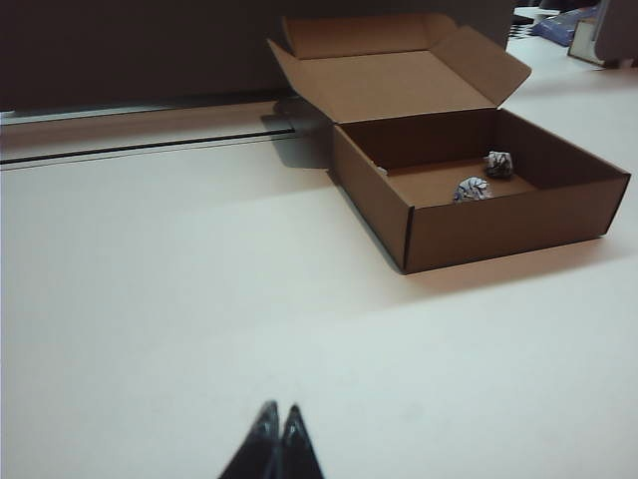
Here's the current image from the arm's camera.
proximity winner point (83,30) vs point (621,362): Point (621,362)
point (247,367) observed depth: 29.1 cm
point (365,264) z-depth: 37.9 cm
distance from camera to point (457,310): 33.4 cm
